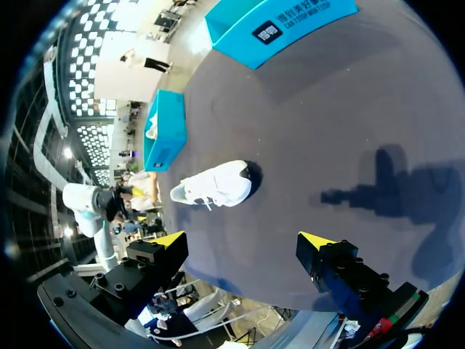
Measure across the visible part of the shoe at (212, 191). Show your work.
True size ≈ 9.3 cm
Endpoints: (205, 170), (217, 206)
Apparent size = √((217 - 205)² + (206 - 170)²) = 38 px
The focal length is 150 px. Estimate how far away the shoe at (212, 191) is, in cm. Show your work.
Depth = focal length × true size / apparent size = 150 × 9.3 / 38 = 36.7 cm
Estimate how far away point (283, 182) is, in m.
0.31
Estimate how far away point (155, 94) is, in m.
4.64
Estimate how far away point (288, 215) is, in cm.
30.4
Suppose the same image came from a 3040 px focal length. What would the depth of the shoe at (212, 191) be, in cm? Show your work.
Depth = focal length × true size / apparent size = 3040 × 9.3 / 38 = 744.0 cm
